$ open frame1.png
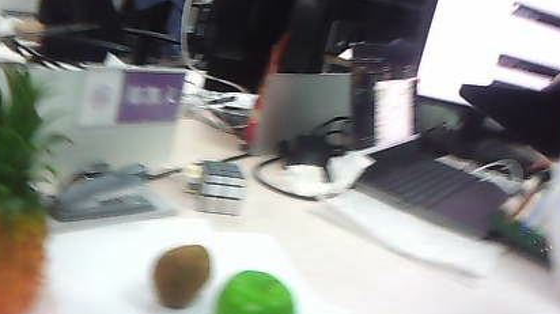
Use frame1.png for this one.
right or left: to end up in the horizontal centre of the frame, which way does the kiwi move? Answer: right
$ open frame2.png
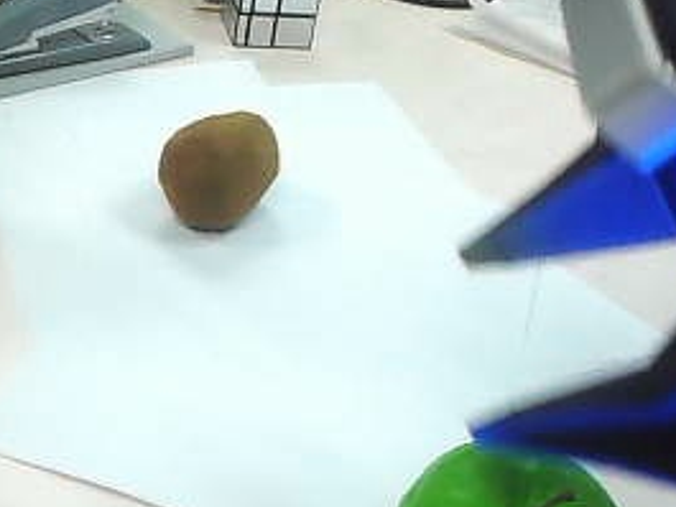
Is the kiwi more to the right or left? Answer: left
